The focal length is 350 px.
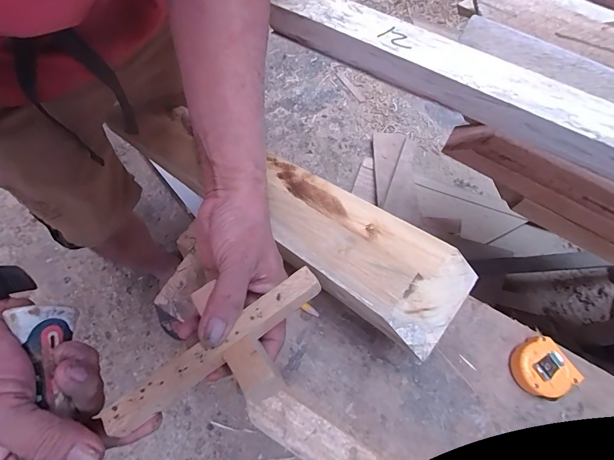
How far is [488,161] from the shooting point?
1.268 feet

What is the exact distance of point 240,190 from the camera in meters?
0.290

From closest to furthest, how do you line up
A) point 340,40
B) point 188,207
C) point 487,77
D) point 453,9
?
point 487,77
point 340,40
point 188,207
point 453,9

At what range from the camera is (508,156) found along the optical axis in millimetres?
373

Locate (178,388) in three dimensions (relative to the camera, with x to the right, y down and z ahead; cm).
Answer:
(-8.8, 10.9, 23.8)

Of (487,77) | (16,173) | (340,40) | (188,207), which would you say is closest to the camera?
(487,77)

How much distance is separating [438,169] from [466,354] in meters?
0.911

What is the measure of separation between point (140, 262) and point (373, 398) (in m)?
0.551

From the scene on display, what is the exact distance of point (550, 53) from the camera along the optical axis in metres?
0.337

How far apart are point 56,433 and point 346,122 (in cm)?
123.5

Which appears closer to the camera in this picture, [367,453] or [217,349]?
[217,349]

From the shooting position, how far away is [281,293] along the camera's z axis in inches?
10.33

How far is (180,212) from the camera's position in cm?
113.4

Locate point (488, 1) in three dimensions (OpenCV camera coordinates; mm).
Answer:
(203, -255, 385)

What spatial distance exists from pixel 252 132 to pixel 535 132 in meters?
0.258

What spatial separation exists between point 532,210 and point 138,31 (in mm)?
527

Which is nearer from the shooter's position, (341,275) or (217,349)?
(217,349)

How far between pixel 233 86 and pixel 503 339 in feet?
1.338

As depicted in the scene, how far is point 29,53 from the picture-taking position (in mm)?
362

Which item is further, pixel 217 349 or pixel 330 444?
pixel 330 444

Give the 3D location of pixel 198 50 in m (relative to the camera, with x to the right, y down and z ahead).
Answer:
(-0.091, -0.149, 0.288)

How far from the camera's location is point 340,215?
377 millimetres

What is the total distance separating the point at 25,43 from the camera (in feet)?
1.167
